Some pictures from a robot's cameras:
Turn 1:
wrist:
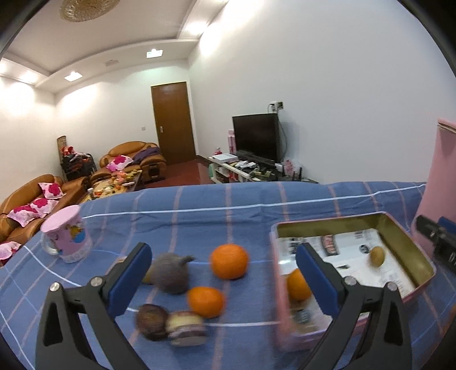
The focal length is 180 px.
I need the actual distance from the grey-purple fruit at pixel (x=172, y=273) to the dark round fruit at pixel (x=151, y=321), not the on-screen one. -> 6.0 centimeters
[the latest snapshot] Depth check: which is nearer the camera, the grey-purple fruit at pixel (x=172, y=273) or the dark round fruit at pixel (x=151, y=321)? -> the dark round fruit
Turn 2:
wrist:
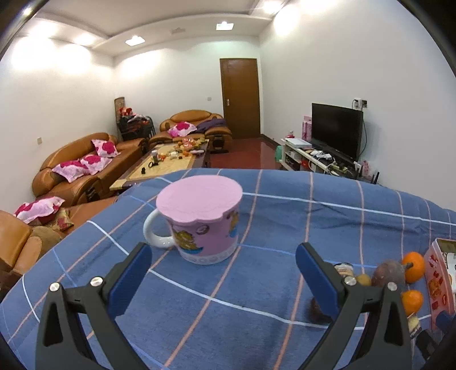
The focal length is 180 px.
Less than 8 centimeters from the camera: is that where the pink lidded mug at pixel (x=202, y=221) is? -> no
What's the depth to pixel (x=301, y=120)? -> 224.5 centimeters
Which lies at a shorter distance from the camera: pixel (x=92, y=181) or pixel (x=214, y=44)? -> pixel (x=92, y=181)
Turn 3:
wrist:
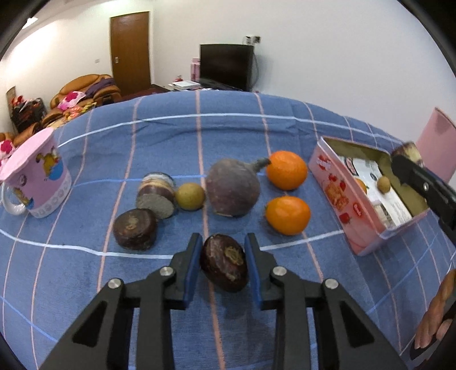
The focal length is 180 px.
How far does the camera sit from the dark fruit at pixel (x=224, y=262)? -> 9.8 centimeters
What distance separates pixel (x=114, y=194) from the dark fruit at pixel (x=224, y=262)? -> 14.1 centimeters
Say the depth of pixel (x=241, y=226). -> 15.2 centimeters
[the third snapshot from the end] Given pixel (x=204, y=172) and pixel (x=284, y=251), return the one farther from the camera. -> pixel (x=204, y=172)
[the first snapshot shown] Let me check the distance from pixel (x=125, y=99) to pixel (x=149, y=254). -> 445.1 centimeters
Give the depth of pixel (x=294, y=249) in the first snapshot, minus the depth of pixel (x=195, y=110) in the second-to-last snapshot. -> -325.4 centimeters
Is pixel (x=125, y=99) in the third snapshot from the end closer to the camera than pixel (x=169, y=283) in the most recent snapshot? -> no
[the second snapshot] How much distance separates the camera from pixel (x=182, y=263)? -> 20.8 centimeters
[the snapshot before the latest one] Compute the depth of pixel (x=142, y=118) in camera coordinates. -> 329.2 centimeters
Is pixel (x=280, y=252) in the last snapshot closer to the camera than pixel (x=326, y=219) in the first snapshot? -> yes
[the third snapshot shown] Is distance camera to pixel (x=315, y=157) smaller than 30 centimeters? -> yes
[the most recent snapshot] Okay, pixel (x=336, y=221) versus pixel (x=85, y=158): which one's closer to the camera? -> pixel (x=336, y=221)
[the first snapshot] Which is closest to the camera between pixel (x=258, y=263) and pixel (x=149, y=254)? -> pixel (x=149, y=254)
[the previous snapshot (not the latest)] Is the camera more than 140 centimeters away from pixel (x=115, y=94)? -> yes
